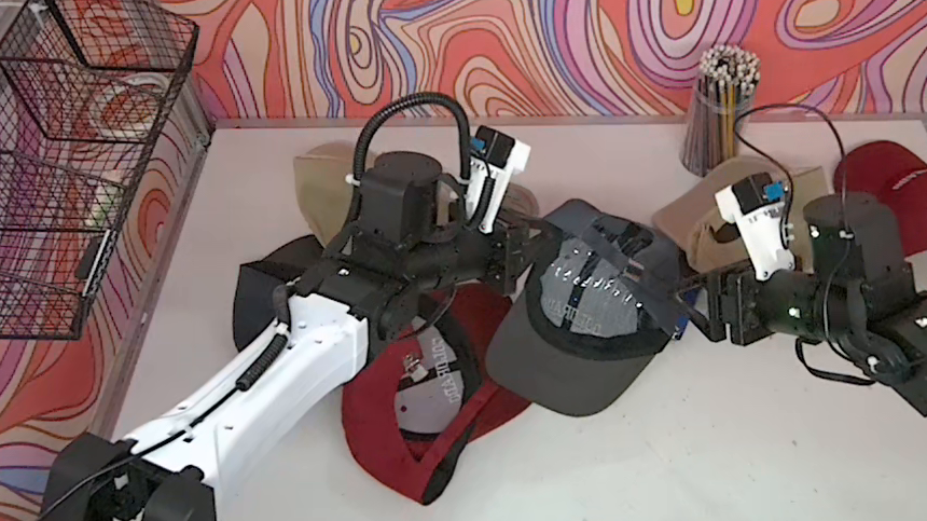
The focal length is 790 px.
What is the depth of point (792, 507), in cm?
86.8
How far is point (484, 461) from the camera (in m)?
0.890
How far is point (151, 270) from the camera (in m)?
1.116
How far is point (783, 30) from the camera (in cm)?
115.7
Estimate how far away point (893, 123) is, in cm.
125.1
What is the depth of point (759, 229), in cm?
71.8
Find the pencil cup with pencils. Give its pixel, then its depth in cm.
(722, 98), 104.6 cm
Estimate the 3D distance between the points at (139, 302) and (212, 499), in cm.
75.2
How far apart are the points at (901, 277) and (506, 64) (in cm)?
72.1
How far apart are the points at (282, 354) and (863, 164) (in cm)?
93.1
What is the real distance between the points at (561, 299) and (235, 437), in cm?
50.1
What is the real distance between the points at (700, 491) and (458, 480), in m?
0.268
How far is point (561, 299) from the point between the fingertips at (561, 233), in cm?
15.0
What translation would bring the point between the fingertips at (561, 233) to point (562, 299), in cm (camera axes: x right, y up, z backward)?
0.4, -8.3, -12.5
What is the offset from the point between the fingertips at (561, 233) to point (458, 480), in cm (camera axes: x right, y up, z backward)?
-11.2, -27.8, -7.2
